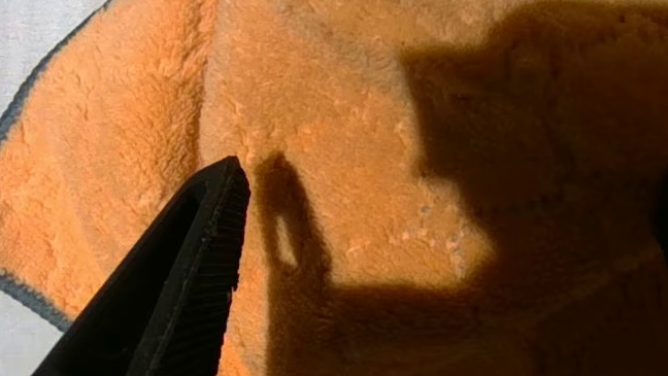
Operator: Is distance camera to pixel <172, 164> smaller than 8.7 cm? True or false?
Robot: false
Operator: Pixel <626, 286> from pixel <514, 190>, distance (cm)? Roughly is fine. Answer in a sentence.
Robot: The distance from pixel <626, 286> to pixel <514, 190> is 4 cm.
Operator: What distance is pixel <331, 246> from the camera at (cm)? Roughly is fine. Answer in a sentence.
Robot: Pixel <331, 246> appears at a camera distance of 15 cm.
Operator: What's the depth to pixel <334, 182> (cm)? Roughly is fine. Answer in a sentence.
Robot: Along the camera's viewing axis, pixel <334, 182> is 14 cm out.
Operator: Distance from pixel <91, 253> to pixel <334, 182> (cm)? Roughly is fine. Answer in a sentence.
Robot: The 3D distance between pixel <334, 182> and pixel <91, 253> comes to 7 cm.
Operator: Work out how far pixel <91, 253> is from the camera's viewpoint. (Unit: cm) Roughly is fine. Answer in a sentence.
Robot: The range from the camera to pixel <91, 253> is 18 cm.
Operator: Quick check: how far is pixel <331, 246> from pixel <129, 91> (cm)? Roughly is fine. Answer in a sentence.
Robot: Between pixel <331, 246> and pixel <129, 91>, the distance is 6 cm.
